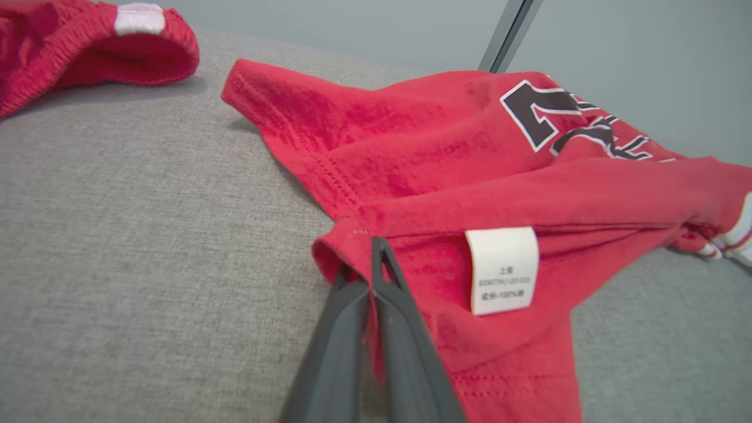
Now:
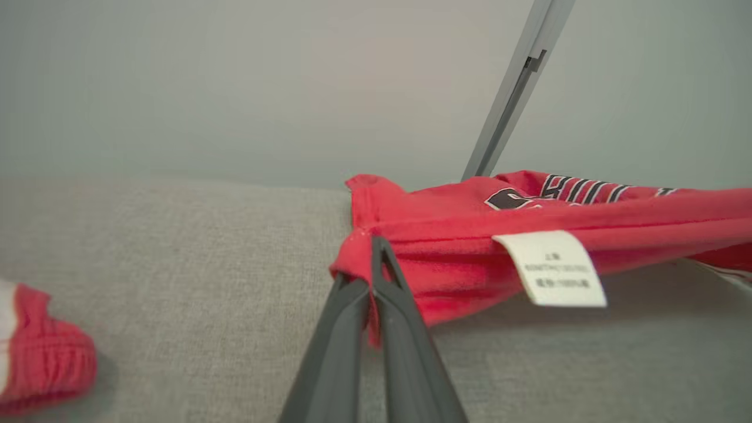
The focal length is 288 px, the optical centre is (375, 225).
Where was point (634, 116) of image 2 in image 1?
[642, 33]
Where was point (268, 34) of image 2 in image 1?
out of view
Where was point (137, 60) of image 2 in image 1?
out of view
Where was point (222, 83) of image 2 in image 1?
out of view
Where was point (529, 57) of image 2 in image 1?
out of view
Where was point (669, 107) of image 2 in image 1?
[677, 28]
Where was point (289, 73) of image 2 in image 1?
out of view
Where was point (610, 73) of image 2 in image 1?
out of view
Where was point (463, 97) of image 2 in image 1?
out of view
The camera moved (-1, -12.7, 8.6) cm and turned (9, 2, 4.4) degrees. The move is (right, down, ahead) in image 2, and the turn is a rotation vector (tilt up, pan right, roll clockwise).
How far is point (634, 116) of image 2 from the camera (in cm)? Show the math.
Match in image 1: (642, 33)
Lens distortion: too large to triangulate
Depth by eye ~ 53.9 cm
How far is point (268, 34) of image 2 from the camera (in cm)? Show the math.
Match in image 1: out of view, so can't triangulate
Depth by eye ~ 39.2 cm
